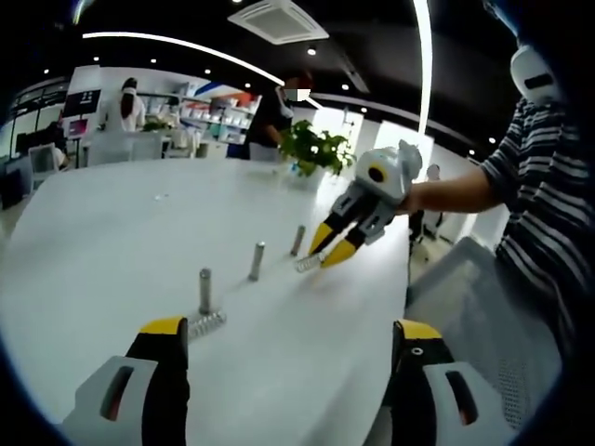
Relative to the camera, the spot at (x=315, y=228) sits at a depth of 20 inches.
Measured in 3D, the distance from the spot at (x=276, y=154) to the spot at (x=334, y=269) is 52 inches.
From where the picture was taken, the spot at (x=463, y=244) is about 11 inches away.
